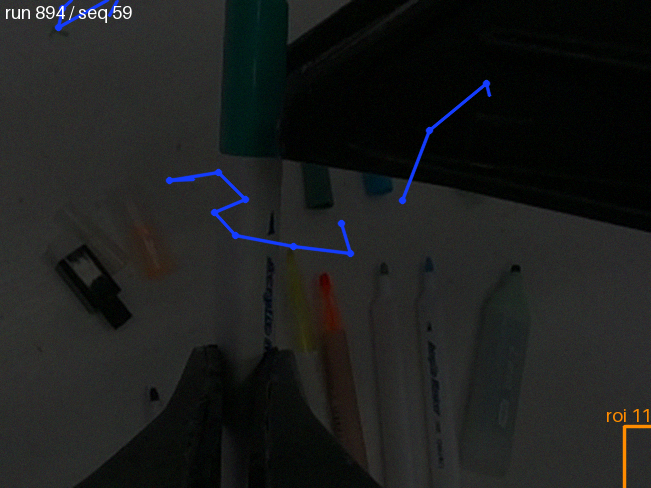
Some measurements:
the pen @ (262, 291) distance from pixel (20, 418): 156 millimeters.
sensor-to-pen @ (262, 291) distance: 138 millimeters.
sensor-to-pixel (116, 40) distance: 302 millimeters.
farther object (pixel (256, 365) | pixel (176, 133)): Pixel (176, 133).
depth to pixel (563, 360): 368 millimeters.
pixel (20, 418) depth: 248 millimeters.
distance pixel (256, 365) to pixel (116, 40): 218 millimeters.
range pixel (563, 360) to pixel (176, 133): 225 millimeters.
